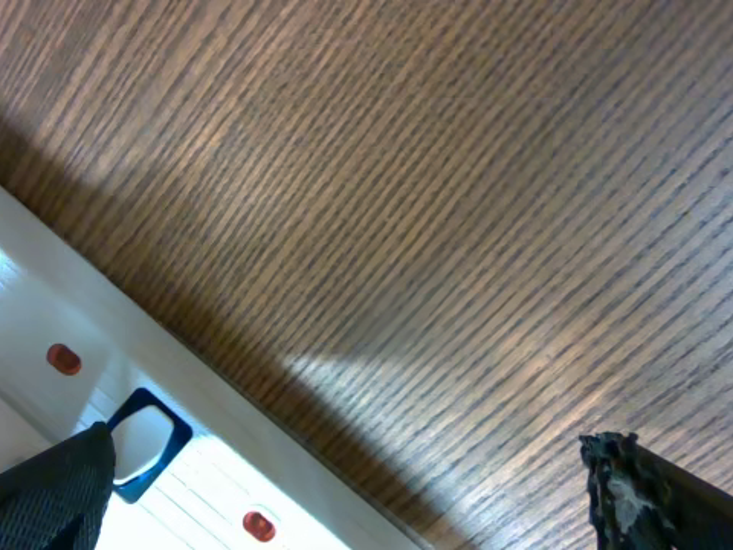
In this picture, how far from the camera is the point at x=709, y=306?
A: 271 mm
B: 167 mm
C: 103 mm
C
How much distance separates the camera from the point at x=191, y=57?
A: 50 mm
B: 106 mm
B
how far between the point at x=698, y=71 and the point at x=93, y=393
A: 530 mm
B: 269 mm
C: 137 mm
C
